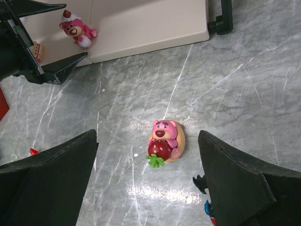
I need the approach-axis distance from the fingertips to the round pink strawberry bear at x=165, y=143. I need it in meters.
Counting only the direction the gripper points, the round pink strawberry bear at x=165, y=143 is ahead of the jaw tips by 0.043 m.
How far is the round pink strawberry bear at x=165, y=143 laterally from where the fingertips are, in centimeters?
The left/right displacement of the round pink strawberry bear at x=165, y=143 relative to the tool tip is 1.9 cm to the right.
